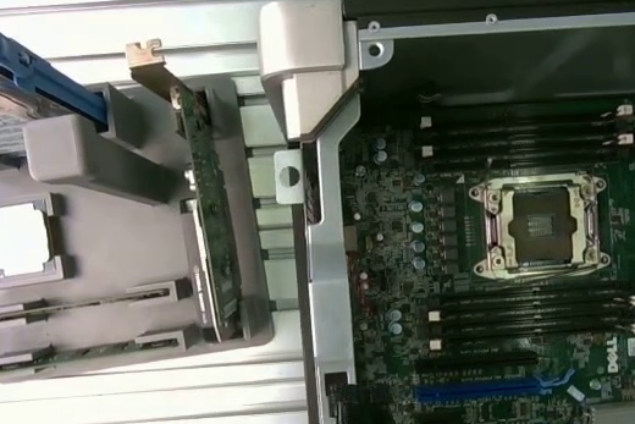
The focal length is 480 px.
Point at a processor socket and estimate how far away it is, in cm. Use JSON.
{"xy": [541, 218], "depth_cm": 35.1}
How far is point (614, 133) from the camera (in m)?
0.344
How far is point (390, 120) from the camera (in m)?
0.349
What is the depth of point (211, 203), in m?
0.306
